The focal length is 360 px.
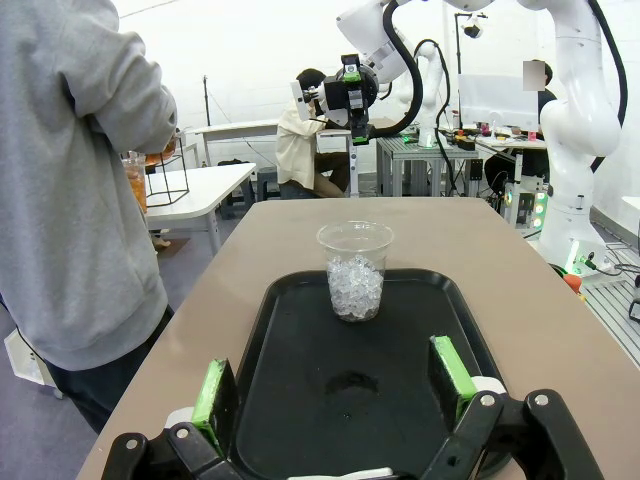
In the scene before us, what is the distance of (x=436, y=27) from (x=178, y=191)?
3.546m

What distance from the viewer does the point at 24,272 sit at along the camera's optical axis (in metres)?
0.328

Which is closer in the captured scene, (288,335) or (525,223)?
(288,335)

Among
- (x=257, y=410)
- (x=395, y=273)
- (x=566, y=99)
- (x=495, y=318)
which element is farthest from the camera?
(x=566, y=99)

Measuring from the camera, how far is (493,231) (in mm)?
680

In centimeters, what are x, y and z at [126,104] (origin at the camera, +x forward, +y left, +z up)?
(37.4, 23.6, 17.2)

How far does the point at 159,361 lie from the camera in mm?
387

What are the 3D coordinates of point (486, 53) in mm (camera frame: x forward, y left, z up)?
(3387, -1869, 2170)

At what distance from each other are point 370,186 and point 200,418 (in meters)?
3.207

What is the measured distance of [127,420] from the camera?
0.303 meters

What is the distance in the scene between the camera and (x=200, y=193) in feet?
3.269

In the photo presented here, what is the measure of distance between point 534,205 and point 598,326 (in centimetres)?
253.6

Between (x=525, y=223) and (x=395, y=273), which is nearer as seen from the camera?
(x=395, y=273)

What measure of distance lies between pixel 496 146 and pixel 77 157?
7.741ft

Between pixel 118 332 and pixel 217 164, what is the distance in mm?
3367

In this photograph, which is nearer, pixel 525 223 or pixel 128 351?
pixel 128 351

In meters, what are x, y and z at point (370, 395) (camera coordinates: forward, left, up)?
(0.332, -0.049, -0.146)

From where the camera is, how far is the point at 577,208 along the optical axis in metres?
0.650

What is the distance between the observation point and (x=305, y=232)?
71.6cm

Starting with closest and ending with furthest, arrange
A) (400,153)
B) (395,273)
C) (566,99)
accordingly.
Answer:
(395,273), (566,99), (400,153)

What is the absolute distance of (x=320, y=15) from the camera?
3.183 metres

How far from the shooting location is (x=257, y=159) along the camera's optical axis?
355.2cm

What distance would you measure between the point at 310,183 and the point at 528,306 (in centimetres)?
199.4
